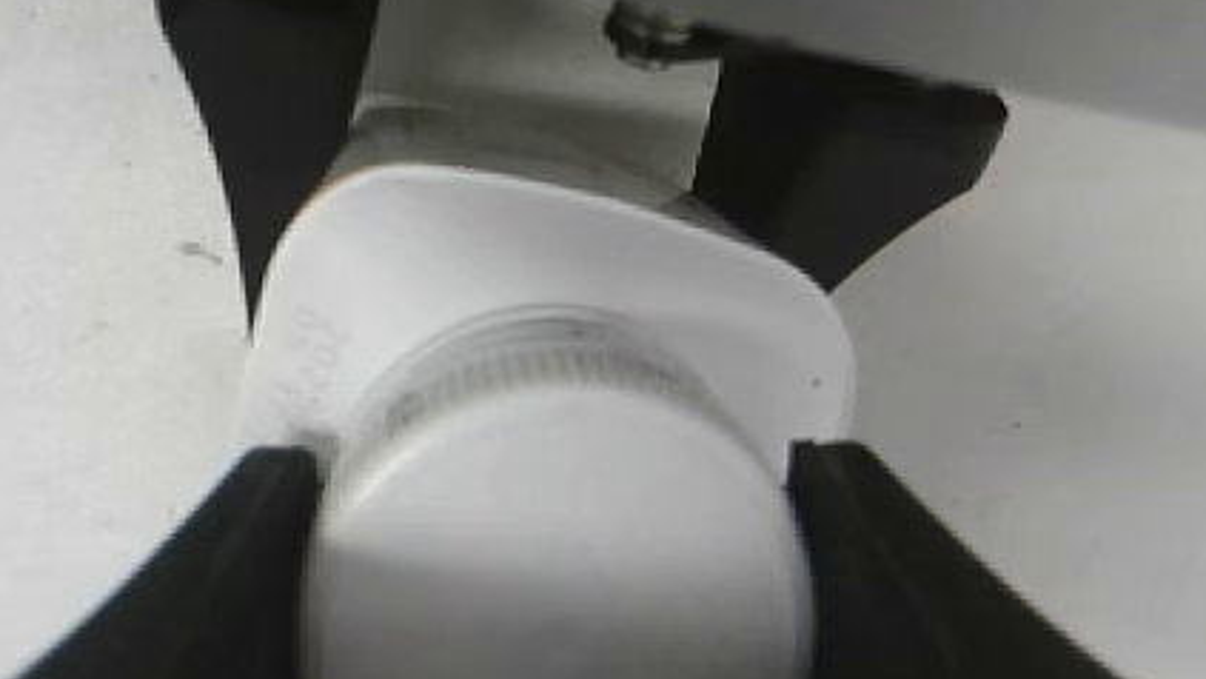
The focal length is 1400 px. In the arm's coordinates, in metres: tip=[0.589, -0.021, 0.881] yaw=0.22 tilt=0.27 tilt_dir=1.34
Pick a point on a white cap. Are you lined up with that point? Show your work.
White cap: at (551, 657)
Spot straight below the gripper: (558, 545)
Offset right in the picture ≈ -0.004 m
Offset up in the picture ≈ 0.004 m
Picture right, in the arm's axes = (cos(yaw), sin(yaw)) = (cos(0.22), sin(0.22)) = (0.976, 0.218)
Picture up, in the arm's axes = (-sin(yaw), cos(yaw)) = (-0.218, 0.976)
Move = offset right * picture right + offset up * picture up = -0.004 * (0.976, 0.218) + 0.004 * (-0.218, 0.976) = (-0.005, 0.003) m
Target = tip + move = (0.589, -0.021) + (-0.005, 0.003) = (0.584, -0.018) m
Length of the move = sqrt((-0.005)^2 + 0.003^2) = 0.006 m
Lined up (within 0.02 m)? 0.006 < 0.02, so yes
